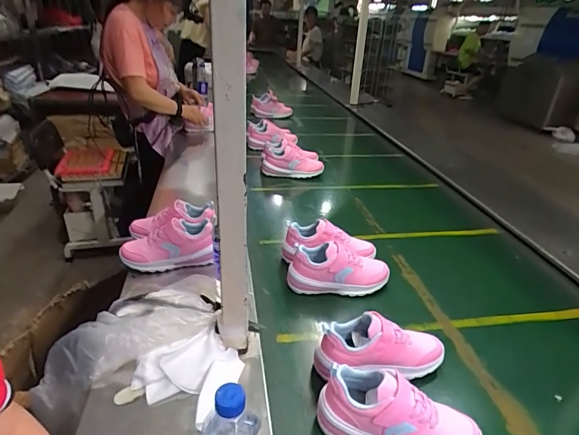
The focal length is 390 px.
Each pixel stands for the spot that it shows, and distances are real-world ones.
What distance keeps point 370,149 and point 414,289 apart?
109.1 centimetres

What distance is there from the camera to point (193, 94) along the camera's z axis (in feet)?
6.076

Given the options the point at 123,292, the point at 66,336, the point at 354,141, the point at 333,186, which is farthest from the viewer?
the point at 354,141

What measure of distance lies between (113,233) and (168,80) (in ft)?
2.817

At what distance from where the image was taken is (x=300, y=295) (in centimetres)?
86.3

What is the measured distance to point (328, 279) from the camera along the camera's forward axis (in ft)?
2.739

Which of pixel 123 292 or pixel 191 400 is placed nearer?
pixel 191 400

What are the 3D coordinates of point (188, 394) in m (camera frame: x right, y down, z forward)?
(-0.152, 0.266, 0.590)

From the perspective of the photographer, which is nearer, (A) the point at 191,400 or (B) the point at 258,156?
(A) the point at 191,400

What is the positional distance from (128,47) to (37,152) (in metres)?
0.728

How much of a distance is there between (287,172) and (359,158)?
0.366 meters

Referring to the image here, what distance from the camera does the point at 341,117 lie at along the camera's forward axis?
216.5 centimetres

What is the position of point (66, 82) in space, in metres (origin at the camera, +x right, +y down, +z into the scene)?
(-1.266, -0.766, 2.219)

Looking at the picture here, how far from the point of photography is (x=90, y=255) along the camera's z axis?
203.3cm

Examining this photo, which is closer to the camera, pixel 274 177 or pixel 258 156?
pixel 274 177

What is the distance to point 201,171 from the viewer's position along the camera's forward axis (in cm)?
165.3

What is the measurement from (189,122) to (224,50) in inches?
53.46

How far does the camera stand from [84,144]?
210.2 centimetres

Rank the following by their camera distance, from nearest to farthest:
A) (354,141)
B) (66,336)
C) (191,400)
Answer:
1. (191,400)
2. (66,336)
3. (354,141)

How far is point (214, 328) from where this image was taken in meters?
0.669

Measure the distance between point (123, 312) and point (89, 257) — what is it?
4.865ft

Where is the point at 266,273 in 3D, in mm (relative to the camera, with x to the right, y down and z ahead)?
(-57, 136, 954)

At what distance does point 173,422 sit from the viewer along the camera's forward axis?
0.556 meters
